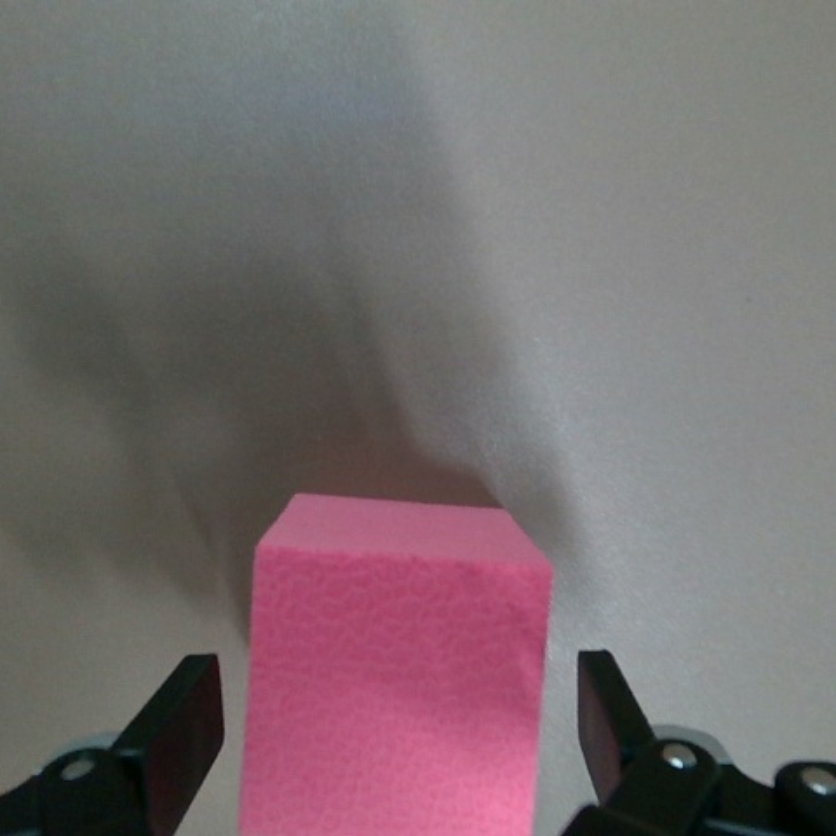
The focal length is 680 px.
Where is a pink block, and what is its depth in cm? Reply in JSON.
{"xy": [399, 613], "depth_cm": 12.8}
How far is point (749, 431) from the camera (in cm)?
19.2
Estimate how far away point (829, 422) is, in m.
0.194
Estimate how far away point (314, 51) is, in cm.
17.6
